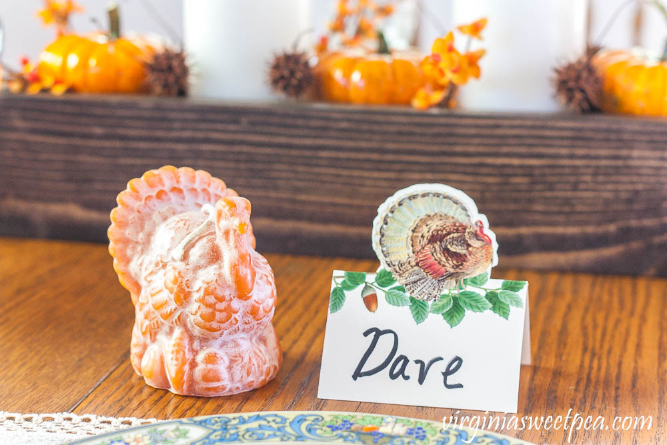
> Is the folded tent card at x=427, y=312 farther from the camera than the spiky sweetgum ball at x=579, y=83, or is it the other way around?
spiky sweetgum ball
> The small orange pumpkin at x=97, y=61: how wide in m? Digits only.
0.07
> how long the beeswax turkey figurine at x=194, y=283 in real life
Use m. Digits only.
0.10
